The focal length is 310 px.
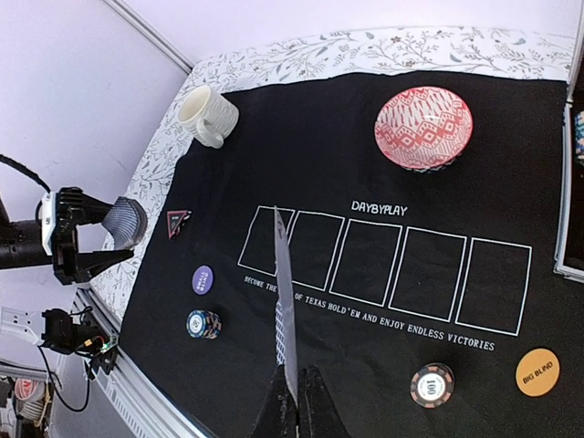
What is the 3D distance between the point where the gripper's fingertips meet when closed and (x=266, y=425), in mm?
34

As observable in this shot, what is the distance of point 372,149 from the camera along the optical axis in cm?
40.8

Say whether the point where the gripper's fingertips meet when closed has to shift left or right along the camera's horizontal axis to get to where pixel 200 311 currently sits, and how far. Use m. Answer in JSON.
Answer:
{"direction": "left", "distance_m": 0.135}

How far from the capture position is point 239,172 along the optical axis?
1.723 ft

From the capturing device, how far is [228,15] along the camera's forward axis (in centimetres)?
60.1

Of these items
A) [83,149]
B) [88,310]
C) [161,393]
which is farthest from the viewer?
[83,149]

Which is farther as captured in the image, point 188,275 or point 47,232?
point 188,275

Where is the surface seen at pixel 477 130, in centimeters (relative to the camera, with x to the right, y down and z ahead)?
(23.5, -11.2, 33.9)

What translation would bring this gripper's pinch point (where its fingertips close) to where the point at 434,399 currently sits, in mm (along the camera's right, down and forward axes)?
(127, 112, 136)

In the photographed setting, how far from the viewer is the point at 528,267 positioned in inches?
10.21

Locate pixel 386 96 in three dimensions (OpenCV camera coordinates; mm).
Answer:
(138, -180, 426)

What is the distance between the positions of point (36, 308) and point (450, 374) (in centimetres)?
93.7

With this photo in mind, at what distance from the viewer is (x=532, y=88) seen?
31.2 cm

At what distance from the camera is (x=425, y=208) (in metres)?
0.343

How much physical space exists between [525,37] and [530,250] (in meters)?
0.345

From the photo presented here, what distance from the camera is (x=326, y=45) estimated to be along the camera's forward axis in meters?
0.549

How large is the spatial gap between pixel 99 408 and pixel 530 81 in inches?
39.21

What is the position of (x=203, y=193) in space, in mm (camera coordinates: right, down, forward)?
(-167, -44, 557)

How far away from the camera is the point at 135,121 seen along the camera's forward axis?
0.779 metres

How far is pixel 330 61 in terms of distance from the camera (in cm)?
52.4

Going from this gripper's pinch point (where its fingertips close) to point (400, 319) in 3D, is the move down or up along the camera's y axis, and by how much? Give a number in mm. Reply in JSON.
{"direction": "down", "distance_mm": 59}

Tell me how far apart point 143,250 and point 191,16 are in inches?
22.42

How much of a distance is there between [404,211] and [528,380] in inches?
9.46

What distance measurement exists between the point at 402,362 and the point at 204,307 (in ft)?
0.997

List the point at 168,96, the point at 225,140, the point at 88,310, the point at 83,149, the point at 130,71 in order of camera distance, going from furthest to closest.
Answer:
the point at 168,96 → the point at 130,71 → the point at 83,149 → the point at 88,310 → the point at 225,140

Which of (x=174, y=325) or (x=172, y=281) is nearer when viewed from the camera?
(x=174, y=325)
